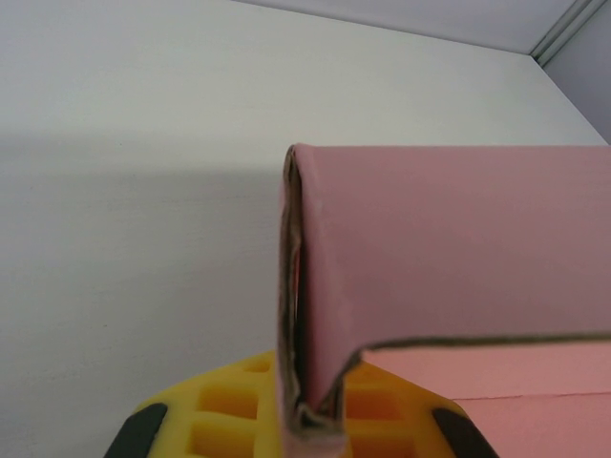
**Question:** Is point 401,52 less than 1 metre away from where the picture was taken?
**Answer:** yes

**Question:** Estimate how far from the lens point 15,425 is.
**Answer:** Looking through the camera, point 15,425 is about 0.166 metres away.

